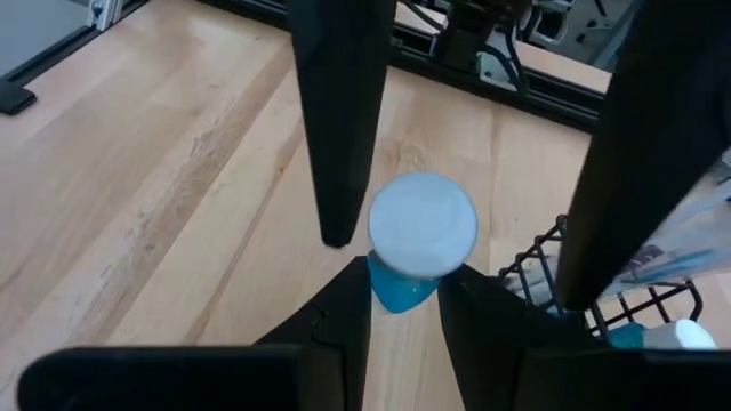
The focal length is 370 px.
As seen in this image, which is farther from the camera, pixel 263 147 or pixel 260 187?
pixel 263 147

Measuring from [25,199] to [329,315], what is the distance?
0.968 feet

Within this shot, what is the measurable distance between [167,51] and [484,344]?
42.3cm

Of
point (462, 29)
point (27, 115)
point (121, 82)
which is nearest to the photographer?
point (27, 115)

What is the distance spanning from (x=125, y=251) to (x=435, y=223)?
0.248 meters

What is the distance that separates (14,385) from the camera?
191mm

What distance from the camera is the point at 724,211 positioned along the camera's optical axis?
16.2 cm

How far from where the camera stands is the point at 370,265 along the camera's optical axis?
0.302 feet

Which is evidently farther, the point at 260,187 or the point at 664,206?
the point at 260,187

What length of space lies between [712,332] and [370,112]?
39.7cm

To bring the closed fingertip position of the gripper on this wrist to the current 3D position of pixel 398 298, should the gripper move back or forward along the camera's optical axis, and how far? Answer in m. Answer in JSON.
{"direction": "back", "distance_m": 0.020}

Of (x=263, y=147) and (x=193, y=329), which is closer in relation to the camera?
(x=193, y=329)

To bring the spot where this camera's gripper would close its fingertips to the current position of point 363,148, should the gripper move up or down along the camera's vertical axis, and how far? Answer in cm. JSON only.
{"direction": "up", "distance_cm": 3.1}

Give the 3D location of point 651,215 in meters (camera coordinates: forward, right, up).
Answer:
(0.061, 0.048, -0.001)

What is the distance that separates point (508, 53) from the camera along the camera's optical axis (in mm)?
431

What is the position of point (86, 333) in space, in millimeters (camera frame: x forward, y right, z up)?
(212, -163, -74)

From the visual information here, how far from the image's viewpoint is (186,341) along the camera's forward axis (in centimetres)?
22.1

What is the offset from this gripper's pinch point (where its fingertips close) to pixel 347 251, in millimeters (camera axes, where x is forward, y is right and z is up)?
(173, -25, -16)

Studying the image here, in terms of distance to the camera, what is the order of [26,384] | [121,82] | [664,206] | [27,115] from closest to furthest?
1. [26,384]
2. [664,206]
3. [27,115]
4. [121,82]

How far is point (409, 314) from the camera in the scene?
0.263m

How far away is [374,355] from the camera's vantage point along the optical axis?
0.791 feet

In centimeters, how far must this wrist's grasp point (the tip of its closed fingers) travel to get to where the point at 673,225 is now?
15.6

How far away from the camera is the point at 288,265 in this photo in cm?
26.5

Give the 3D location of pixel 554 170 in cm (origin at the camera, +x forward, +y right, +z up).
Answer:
(39.7, 20.3, 3.9)

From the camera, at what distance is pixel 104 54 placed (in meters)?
0.353

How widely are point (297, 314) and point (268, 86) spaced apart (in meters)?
0.353

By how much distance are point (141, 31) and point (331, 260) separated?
1.081 feet
